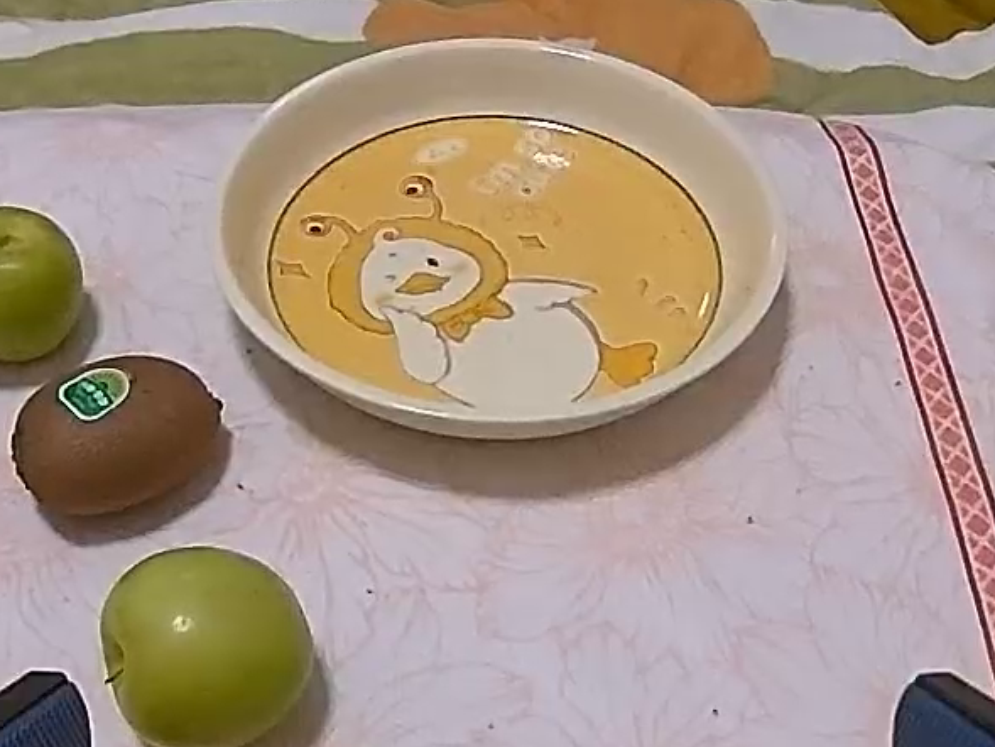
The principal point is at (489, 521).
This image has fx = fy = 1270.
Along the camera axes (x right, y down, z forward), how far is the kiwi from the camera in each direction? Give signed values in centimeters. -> (-11.1, 1.4, 36.0)
